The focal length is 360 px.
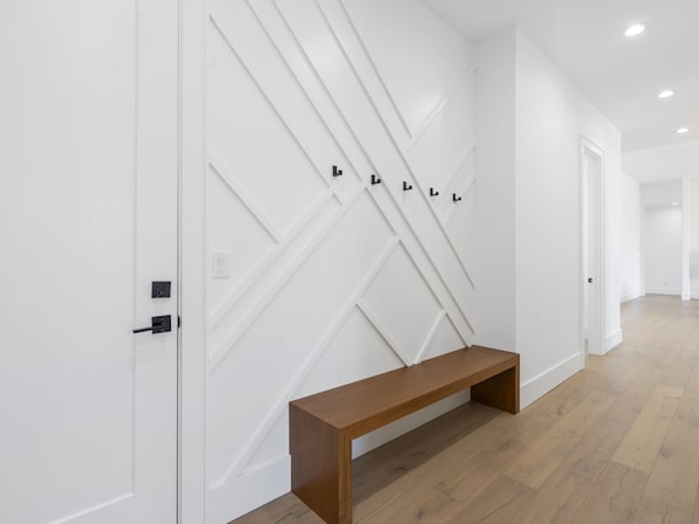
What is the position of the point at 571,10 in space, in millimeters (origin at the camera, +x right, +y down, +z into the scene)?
(1682, -1902, 2649)

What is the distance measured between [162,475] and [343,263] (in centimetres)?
131

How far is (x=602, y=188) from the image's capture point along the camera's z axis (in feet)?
14.2

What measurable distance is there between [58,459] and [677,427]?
3571 millimetres

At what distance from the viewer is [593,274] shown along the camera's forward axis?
436 cm

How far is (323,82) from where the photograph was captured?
2.05m

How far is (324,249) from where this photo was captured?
206cm

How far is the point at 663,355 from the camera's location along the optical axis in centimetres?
417

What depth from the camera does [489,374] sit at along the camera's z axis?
8.20 ft

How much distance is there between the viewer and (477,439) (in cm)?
238

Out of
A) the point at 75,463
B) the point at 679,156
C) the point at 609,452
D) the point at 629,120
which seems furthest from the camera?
the point at 679,156

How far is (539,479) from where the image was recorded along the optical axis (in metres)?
1.93

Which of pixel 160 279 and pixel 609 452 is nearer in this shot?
pixel 160 279

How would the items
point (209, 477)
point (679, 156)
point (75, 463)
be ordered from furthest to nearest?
point (679, 156) → point (209, 477) → point (75, 463)

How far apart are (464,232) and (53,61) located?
8.79 ft

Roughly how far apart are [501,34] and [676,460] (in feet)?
10.6

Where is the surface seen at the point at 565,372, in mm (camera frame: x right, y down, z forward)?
(2143, 1091, 3476)

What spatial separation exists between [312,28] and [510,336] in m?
2.57

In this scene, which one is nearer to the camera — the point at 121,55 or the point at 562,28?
the point at 121,55

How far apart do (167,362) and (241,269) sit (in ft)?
1.65

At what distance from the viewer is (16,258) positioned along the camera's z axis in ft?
4.17

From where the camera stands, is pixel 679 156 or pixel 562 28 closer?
pixel 562 28

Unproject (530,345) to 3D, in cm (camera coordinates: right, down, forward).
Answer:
(154, 71, 301)
